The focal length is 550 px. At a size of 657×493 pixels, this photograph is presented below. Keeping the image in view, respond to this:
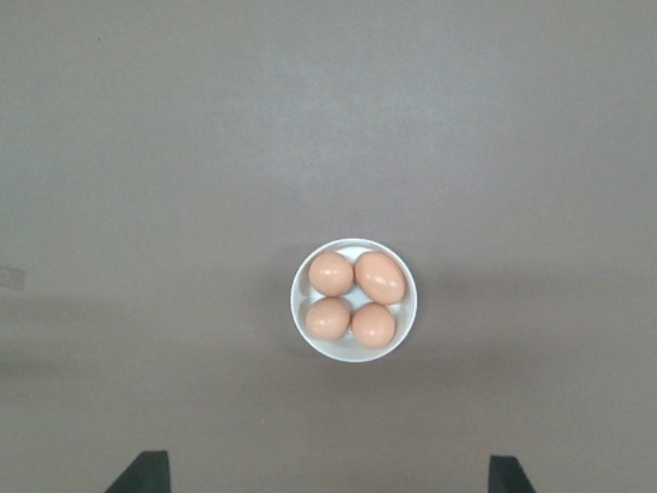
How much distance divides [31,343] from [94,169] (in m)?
0.202

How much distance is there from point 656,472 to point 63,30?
2.493 feet

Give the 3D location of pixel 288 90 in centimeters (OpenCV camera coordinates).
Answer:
(-3.8, -15.1, 54.1)

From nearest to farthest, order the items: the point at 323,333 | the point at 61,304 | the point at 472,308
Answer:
the point at 323,333, the point at 472,308, the point at 61,304

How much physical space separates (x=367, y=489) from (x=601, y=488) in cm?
25.5

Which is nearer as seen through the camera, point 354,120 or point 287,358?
point 354,120

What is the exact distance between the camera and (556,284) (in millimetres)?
534

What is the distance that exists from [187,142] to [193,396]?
26.7 cm

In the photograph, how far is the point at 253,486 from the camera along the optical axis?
23.40 inches

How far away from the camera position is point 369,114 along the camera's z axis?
0.535 meters

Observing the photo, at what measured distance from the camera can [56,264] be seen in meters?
0.586

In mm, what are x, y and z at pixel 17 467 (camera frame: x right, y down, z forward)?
(-346, 247, 619)

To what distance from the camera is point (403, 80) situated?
0.528m

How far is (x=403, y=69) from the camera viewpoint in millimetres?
527

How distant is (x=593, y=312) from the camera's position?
0.534 m

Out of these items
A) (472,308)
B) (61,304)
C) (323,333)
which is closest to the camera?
(323,333)

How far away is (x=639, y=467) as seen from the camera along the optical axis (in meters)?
0.546

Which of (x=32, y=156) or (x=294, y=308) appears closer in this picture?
(x=294, y=308)

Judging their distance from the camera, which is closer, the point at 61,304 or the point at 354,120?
the point at 354,120

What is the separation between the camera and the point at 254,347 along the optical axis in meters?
0.575

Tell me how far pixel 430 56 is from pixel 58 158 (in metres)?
0.385

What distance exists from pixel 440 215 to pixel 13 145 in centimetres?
43.7

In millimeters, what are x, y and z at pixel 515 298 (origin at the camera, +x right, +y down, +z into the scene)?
(192, 53, 541)
